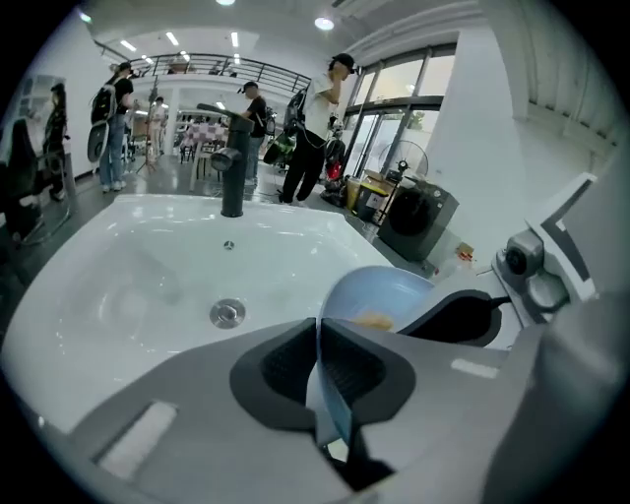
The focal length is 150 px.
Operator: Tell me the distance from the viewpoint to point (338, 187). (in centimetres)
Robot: 241.5 centimetres
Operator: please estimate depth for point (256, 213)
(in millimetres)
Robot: 304 millimetres
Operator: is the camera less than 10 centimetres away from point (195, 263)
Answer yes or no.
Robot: no
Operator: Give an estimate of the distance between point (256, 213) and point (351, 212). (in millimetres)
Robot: 2248 millimetres
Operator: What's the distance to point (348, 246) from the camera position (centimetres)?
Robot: 31.6 centimetres
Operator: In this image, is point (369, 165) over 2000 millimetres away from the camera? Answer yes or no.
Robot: yes
